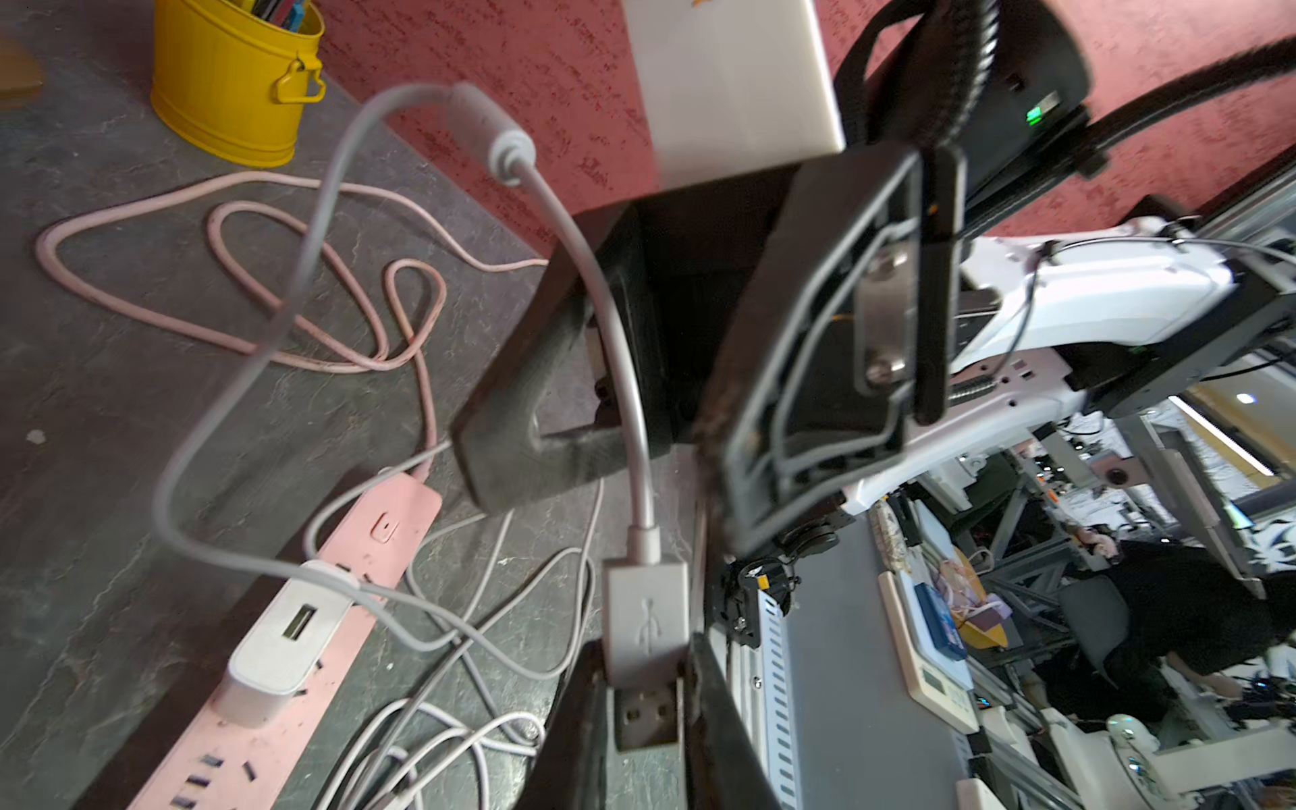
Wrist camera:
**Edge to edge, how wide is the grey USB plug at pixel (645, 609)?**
I'd say 1.5 centimeters.

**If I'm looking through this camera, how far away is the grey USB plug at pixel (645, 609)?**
It's 8.8 centimeters away.

